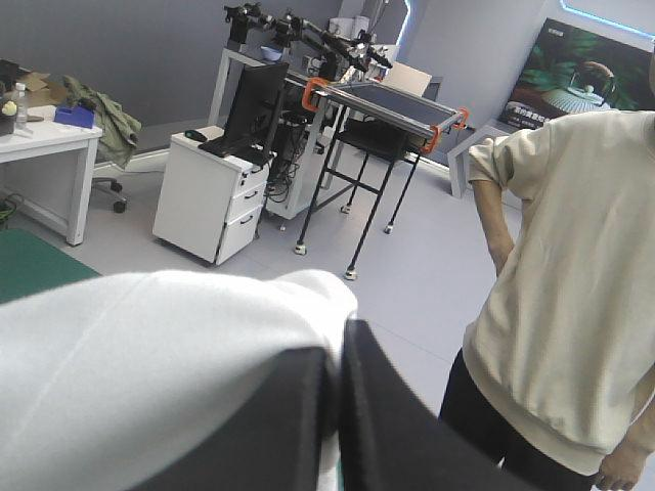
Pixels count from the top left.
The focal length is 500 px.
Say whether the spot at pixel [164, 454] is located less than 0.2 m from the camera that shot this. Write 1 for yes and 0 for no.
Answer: 1
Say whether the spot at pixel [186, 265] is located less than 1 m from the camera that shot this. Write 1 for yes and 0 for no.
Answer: 0
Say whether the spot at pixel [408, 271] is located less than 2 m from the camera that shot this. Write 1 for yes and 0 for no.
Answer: 0
